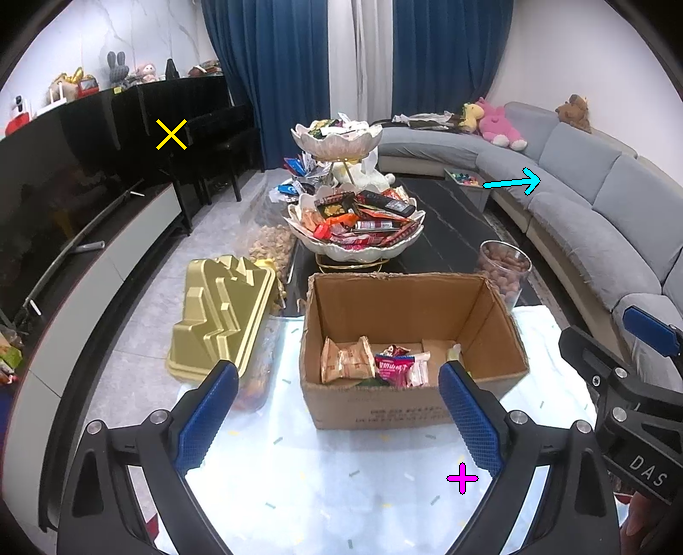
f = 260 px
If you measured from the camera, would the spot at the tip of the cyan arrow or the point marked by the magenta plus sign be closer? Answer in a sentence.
The nearer one is the point marked by the magenta plus sign.
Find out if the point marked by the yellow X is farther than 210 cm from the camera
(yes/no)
no
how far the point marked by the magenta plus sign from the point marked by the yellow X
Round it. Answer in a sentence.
It comes to 183 cm.
